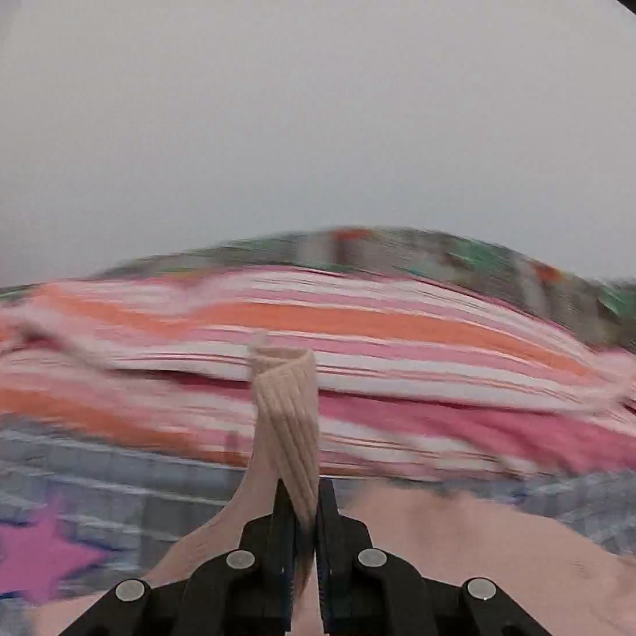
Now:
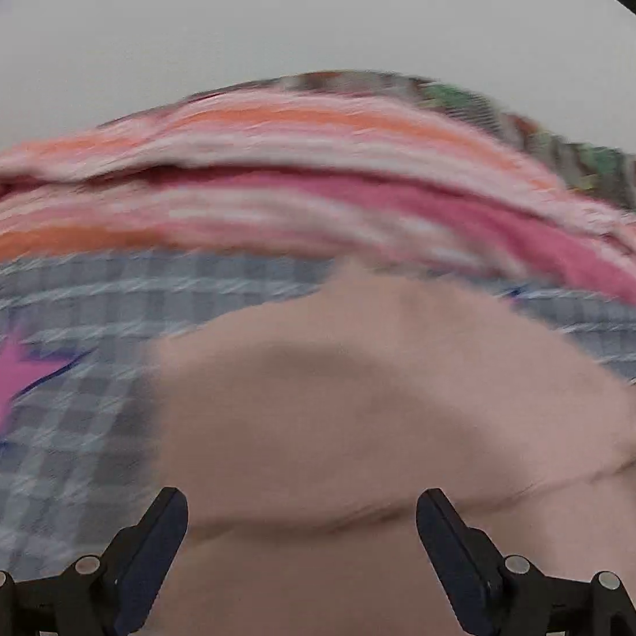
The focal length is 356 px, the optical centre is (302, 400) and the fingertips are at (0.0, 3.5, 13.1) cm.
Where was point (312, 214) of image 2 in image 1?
[333, 435]
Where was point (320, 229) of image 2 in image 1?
[341, 448]
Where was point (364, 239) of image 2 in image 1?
[380, 457]
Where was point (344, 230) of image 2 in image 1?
[363, 449]
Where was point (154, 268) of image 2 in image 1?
[187, 479]
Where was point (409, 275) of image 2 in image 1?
[421, 489]
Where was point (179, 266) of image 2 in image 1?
[209, 482]
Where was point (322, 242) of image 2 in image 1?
[341, 459]
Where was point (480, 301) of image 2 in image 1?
[486, 508]
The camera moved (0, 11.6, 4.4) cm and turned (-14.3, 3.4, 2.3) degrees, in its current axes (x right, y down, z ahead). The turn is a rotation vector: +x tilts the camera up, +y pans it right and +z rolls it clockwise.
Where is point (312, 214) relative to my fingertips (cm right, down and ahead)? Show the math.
Match in image 1: (333, 435)
Lens distortion: too large to triangulate
Estimated depth ≈ 28.7 cm
Right of the camera ≈ 0.8 cm
Down from the camera ≈ -16.6 cm
Offset = (right, down, depth) − fingertips = (0.8, -16.6, 28.7) − (0.0, 3.5, 13.1) = (0.8, -20.1, 15.6) cm
Between the fingers? no
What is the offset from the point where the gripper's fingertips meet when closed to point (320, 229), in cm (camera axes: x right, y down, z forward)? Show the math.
Match in image 1: (341, 448)
Lens distortion: too large to triangulate
Estimated depth ≈ 29.4 cm
Right of the camera ≈ 1.6 cm
Down from the camera ≈ -15.4 cm
Offset = (right, down, depth) − fingertips = (1.6, -15.4, 29.4) − (0.0, 3.5, 13.1) = (1.6, -18.9, 16.3) cm
Between the fingers? no
